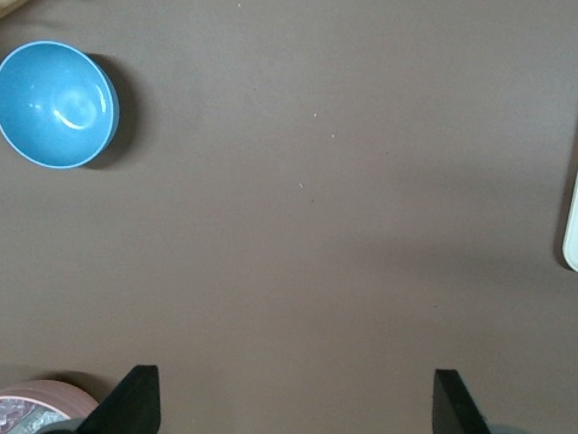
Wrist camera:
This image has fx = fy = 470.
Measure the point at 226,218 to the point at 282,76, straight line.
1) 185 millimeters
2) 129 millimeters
1
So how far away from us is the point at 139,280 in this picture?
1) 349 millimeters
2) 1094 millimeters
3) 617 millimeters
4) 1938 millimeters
3
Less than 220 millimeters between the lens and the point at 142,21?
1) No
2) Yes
1
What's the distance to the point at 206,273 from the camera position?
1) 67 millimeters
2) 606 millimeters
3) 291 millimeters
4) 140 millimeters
2
